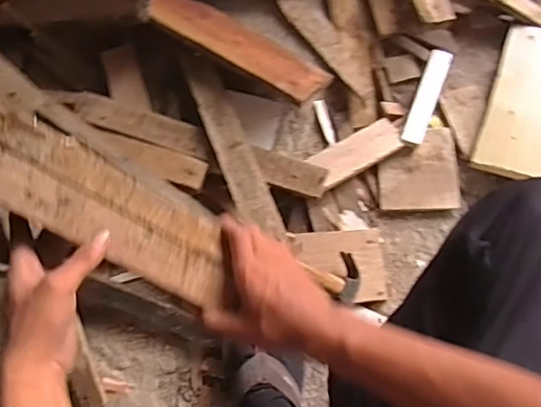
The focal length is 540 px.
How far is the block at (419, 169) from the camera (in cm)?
83.9
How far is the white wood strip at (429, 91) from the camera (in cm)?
85.8
